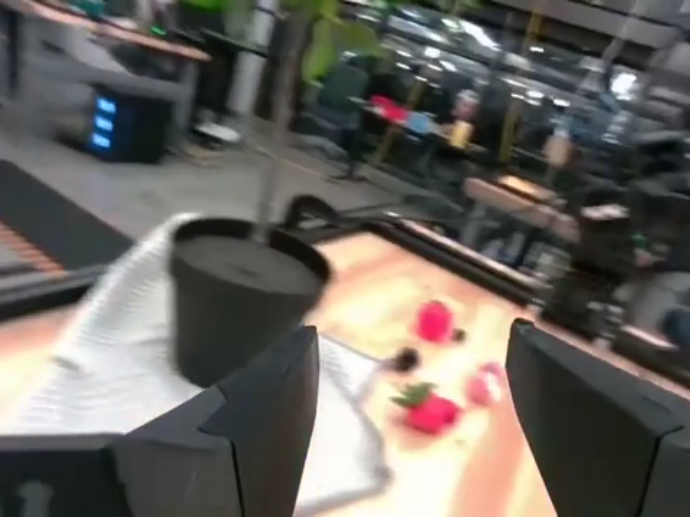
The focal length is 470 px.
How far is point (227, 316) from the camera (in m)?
0.303
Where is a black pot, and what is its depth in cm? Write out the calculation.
Position in the image: (242, 310)
Edge pixels: (175, 304), (320, 296)
Span in the image = √((320 − 175)² + (304 − 296)²) = 145 px
Real span ≈ 9.8 cm
Distance from the camera = focal length × real span ÷ span in the image = 470 × 9.8 ÷ 145 = 31.8 cm
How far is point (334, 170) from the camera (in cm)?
468.9
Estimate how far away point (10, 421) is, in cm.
25.5
